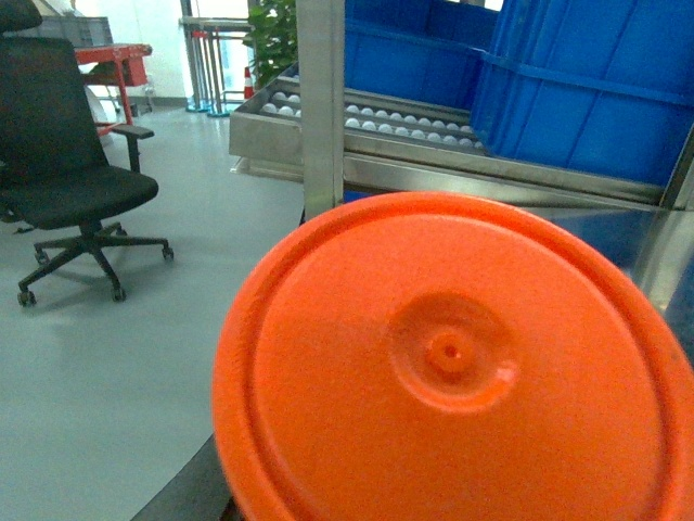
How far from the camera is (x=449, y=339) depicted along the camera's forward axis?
7.9 cm

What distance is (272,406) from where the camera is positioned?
7.6 cm

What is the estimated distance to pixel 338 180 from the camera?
0.727 meters

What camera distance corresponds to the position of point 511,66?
30.16 inches

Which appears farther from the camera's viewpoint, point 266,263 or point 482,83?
point 482,83

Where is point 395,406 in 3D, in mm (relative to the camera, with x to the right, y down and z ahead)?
(7, 24, 76)

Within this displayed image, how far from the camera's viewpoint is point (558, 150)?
31.25 inches

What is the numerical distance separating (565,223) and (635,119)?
254 mm

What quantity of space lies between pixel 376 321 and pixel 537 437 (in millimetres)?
33

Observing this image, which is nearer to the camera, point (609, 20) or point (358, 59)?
point (609, 20)

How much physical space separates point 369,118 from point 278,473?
1.046 metres

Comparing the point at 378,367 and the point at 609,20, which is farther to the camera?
the point at 609,20

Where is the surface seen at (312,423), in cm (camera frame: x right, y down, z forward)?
(-0.7, 2.6, 7.5)

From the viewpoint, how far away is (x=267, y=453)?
7.4 cm

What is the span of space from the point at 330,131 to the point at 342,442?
658 mm

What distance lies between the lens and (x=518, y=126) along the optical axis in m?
0.778

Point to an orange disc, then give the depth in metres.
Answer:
(455, 368), 0.077 metres

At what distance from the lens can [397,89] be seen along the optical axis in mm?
1183
